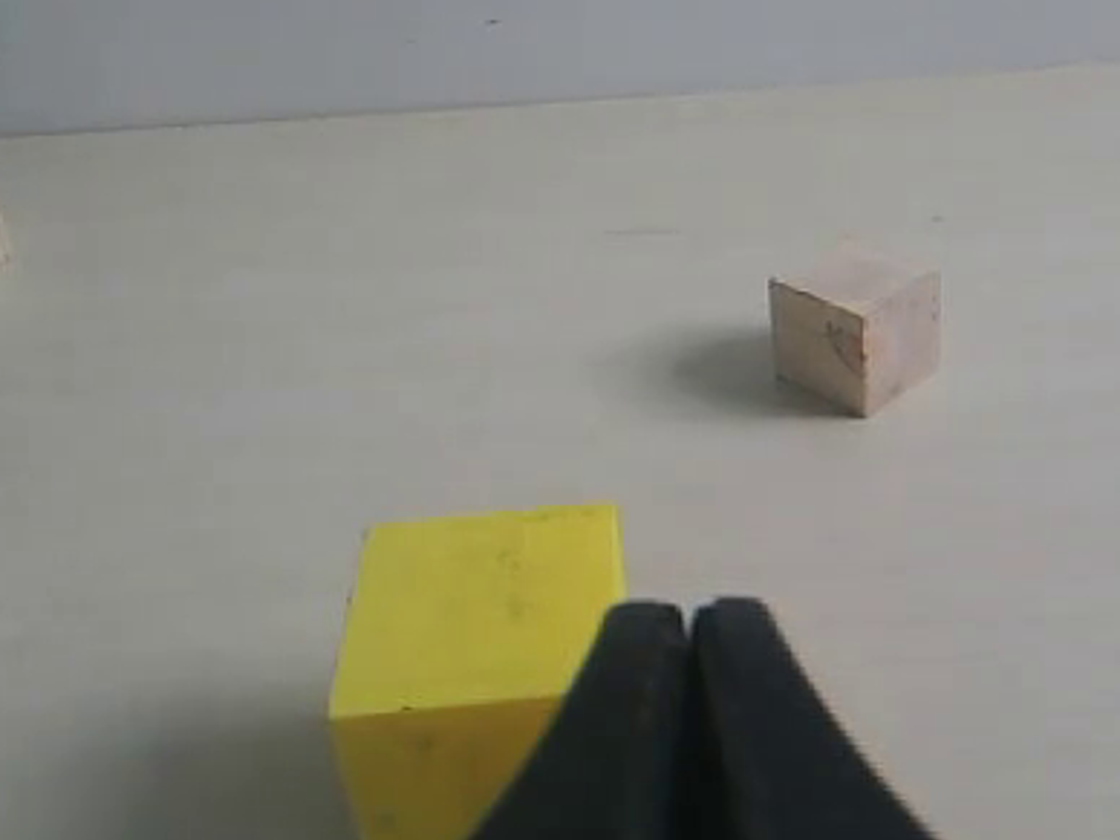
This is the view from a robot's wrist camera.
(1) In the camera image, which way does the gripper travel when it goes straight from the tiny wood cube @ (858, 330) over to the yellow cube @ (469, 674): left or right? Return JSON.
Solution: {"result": "left"}
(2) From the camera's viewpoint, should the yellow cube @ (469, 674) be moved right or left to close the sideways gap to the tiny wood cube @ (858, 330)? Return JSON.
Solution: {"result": "right"}
